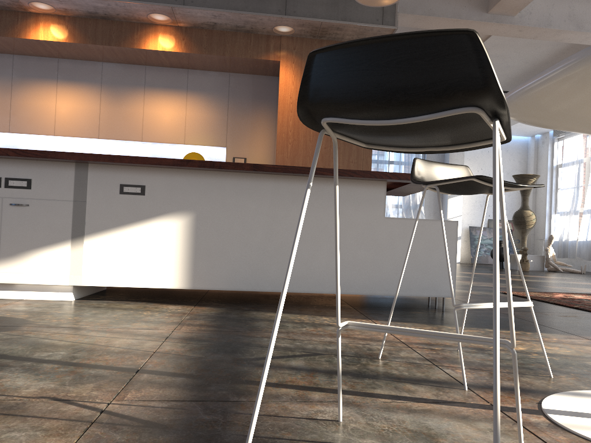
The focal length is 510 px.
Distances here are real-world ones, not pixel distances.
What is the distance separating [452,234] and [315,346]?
1760 millimetres

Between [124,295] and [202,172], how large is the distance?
3.76 feet

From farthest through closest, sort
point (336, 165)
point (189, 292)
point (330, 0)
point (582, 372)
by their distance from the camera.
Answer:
point (330, 0) > point (189, 292) > point (582, 372) > point (336, 165)

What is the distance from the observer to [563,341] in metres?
2.69

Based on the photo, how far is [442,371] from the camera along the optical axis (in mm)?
1915

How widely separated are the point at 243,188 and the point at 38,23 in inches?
141

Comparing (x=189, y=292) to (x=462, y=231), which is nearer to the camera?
(x=189, y=292)

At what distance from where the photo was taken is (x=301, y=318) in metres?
3.06

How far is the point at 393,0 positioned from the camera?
457 cm

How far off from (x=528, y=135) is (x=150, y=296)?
14450 millimetres

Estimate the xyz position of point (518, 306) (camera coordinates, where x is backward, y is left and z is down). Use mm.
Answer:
(-1903, -750, 273)

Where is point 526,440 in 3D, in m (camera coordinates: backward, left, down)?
(-1.26, -0.52, 0.51)

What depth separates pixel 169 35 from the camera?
18.0 feet

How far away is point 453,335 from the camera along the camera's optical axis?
114 centimetres

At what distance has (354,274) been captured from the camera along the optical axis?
3565 mm

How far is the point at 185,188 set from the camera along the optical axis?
343cm

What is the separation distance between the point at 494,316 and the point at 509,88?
37.6 ft

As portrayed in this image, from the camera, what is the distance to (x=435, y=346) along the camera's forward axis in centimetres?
238

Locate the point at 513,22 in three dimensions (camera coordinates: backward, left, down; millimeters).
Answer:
(-6561, -2522, -2703)

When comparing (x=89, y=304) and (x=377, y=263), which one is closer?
(x=89, y=304)

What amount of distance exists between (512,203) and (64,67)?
527 inches

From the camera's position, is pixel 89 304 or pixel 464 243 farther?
pixel 464 243

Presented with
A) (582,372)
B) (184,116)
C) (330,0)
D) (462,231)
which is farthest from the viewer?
(462,231)
